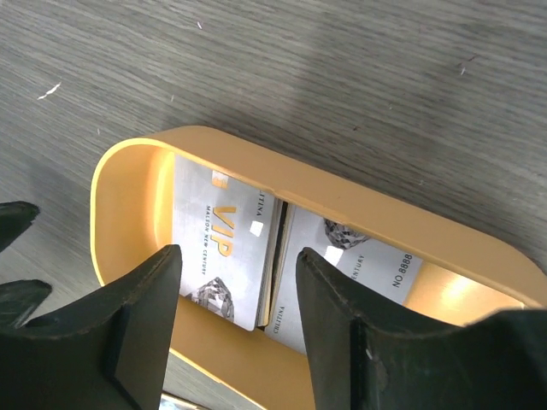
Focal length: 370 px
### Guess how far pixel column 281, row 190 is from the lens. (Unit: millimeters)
122

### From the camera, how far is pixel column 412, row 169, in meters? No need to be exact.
0.14

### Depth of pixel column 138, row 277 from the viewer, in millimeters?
104

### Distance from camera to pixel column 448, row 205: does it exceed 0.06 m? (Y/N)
Y

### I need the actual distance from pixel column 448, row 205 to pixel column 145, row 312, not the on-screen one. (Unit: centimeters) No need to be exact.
11

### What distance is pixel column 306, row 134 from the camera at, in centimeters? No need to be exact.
16

